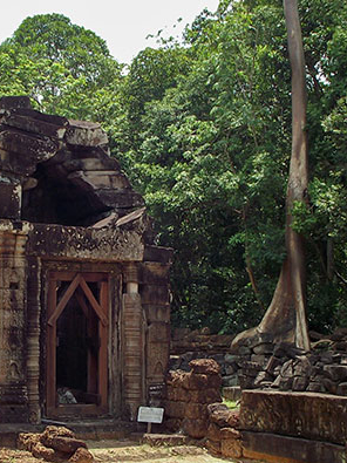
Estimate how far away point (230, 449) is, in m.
9.258
